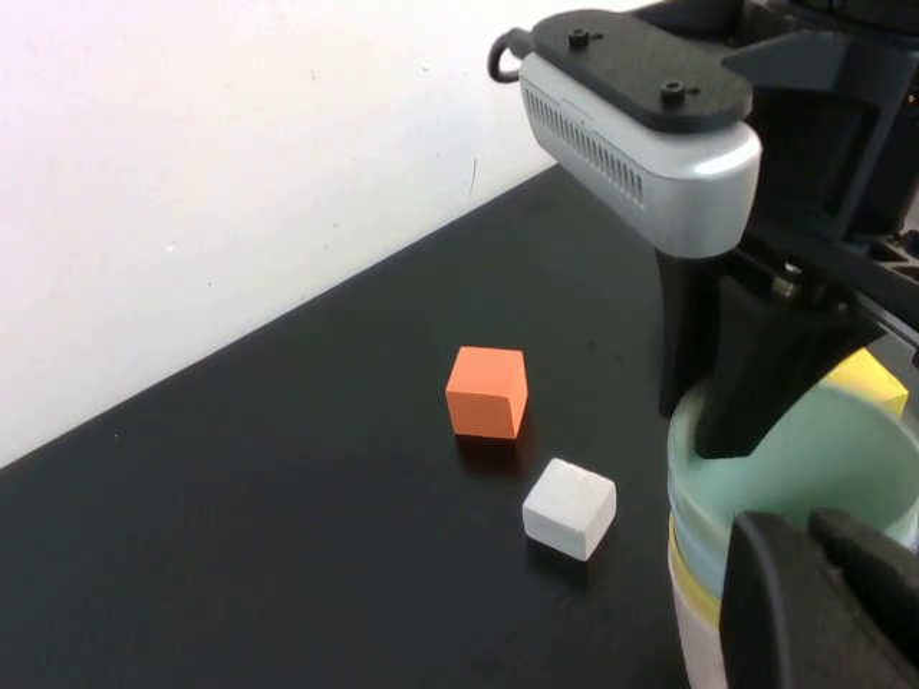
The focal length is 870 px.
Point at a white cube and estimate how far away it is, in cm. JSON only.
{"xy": [570, 505], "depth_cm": 41.8}
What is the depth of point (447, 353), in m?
0.558
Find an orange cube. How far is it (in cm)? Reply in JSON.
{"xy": [487, 392], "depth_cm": 46.7}
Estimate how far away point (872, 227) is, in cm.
19.5
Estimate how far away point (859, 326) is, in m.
0.209
